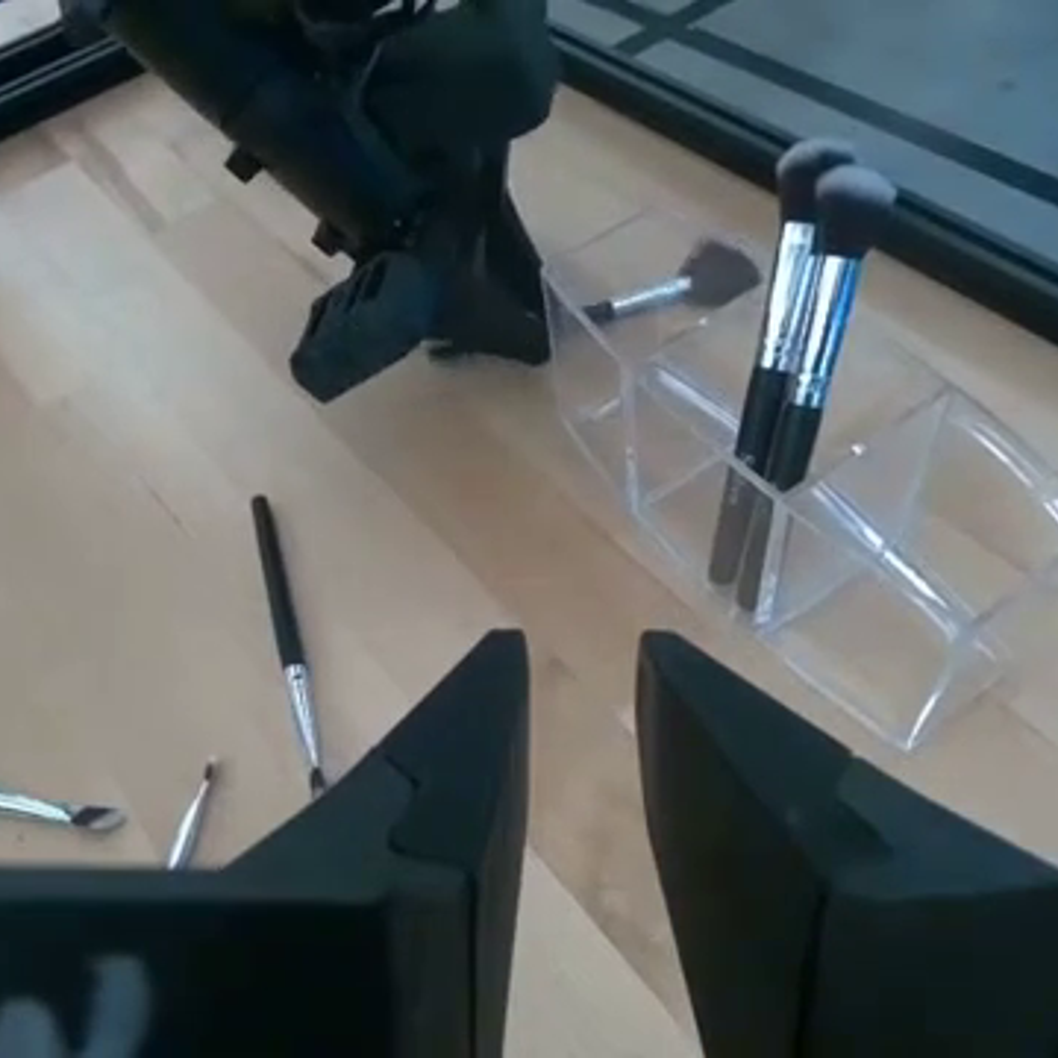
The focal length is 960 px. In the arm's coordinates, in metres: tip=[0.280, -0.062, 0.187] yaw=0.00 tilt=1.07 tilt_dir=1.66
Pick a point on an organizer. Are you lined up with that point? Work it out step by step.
Organizer: at (853, 530)
Going straight down, the gripper lands at: (653, 1049)
Gap right in the image: about 0.086 m
Gap up in the image: about 0.160 m
Image right, in the arm's axes = (cos(yaw), sin(yaw)) = (cos(0.00), sin(0.00)) = (1.000, 0.000)
Image up, in the arm's axes = (-sin(yaw), cos(yaw)) = (0.000, 1.000)
Move = gap right * image right + gap up * image up = 0.086 * (1.000, 0.000) + 0.160 * (0.000, 1.000) = (0.086, 0.160) m
New position = tip + move = (0.280, -0.062) + (0.086, 0.160) = (0.366, 0.098) m
Length of the move = sqrt(0.086^2 + 0.160^2) = 0.182 m
Lined up (within 0.02 m)? 0.182 >= 0.02, so no
